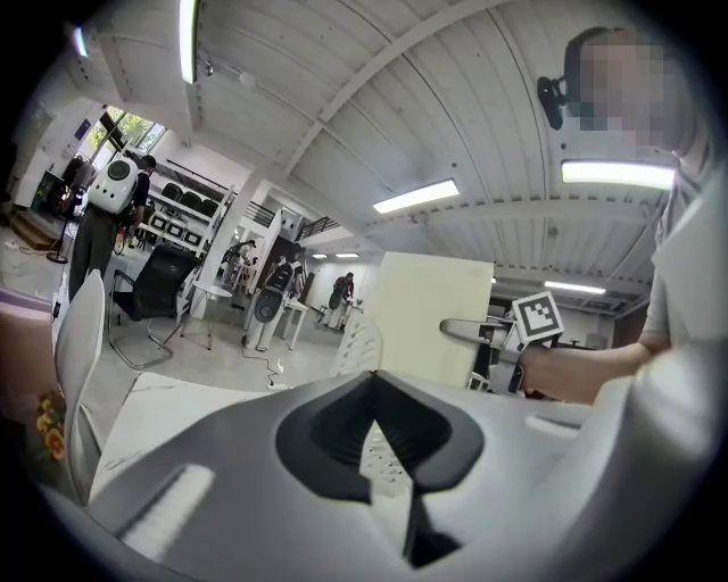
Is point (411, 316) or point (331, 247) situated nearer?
point (411, 316)

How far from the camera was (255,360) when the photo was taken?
1.736m

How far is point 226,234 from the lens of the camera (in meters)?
2.190

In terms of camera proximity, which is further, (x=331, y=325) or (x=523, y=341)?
(x=331, y=325)

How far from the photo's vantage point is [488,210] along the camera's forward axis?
1.844m

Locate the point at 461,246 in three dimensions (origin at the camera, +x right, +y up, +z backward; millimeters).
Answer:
(1890, 860, -3155)

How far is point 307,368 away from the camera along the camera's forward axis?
7.014 ft

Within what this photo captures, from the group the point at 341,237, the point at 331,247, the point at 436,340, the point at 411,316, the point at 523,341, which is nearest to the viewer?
the point at 523,341

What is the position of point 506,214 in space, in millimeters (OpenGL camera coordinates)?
(1703, 913, -1658)

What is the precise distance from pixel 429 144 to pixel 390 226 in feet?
5.767

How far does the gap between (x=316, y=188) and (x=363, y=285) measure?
2.572 m

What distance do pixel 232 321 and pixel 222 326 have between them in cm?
27.3

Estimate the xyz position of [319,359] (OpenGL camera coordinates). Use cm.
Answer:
(-78.7, -116.0, -260.5)

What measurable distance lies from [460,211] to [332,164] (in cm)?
198.8

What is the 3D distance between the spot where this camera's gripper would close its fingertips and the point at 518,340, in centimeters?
22.4

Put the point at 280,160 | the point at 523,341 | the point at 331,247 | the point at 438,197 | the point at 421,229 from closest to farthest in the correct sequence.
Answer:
the point at 523,341
the point at 438,197
the point at 280,160
the point at 421,229
the point at 331,247

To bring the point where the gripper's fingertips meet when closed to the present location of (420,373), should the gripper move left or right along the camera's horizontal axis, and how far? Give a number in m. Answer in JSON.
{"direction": "right", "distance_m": 0.086}

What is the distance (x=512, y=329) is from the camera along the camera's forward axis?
202 mm

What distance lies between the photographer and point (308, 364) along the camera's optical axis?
7.474ft

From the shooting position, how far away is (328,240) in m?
4.663

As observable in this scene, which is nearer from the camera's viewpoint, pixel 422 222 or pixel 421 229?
pixel 422 222

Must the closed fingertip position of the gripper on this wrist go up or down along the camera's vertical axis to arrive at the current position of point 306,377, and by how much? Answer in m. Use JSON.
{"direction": "down", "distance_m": 1.039}

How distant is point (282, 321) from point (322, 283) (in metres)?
2.911

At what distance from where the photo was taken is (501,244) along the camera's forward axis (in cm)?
255.0

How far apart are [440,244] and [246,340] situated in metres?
3.871

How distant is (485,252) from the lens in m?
3.001

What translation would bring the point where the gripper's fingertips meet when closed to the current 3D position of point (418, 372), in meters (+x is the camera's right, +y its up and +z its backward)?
(0.082, -0.097, -0.172)
